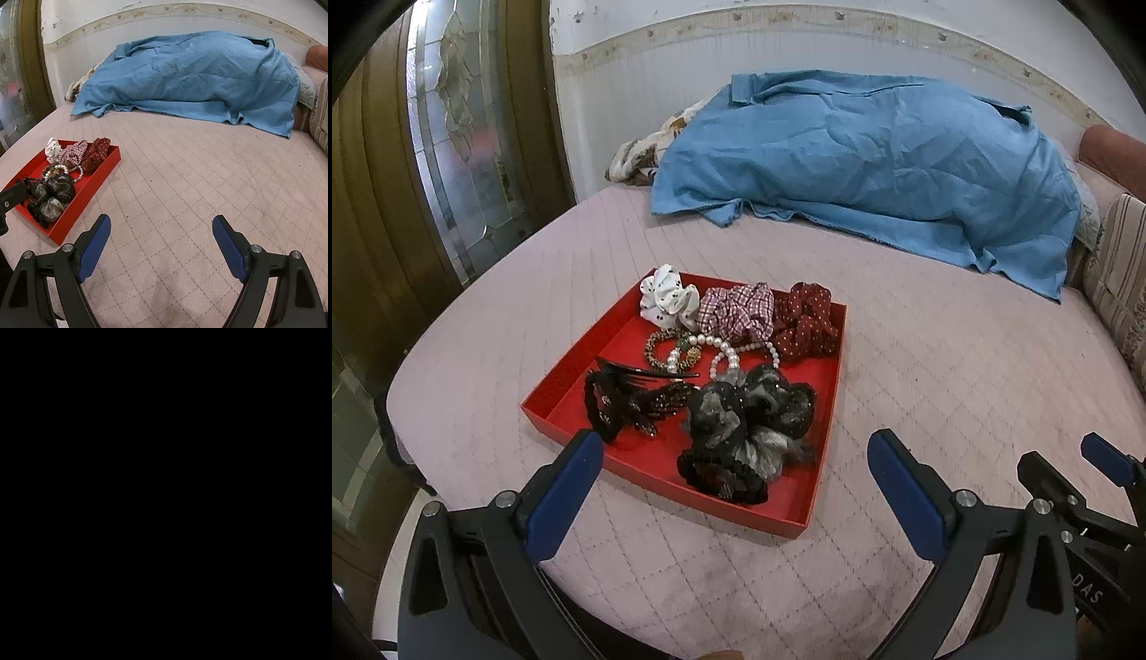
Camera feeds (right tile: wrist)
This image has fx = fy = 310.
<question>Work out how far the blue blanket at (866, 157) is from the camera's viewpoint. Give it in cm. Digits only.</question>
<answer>47.3</answer>
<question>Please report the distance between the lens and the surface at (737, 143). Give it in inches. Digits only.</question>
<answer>22.4</answer>
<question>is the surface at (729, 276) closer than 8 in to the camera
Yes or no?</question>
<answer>No</answer>
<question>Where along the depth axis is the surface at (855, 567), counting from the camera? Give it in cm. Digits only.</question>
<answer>15.7</answer>
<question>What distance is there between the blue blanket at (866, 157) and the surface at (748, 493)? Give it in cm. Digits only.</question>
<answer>57.6</answer>
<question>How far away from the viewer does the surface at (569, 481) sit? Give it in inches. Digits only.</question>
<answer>3.1</answer>
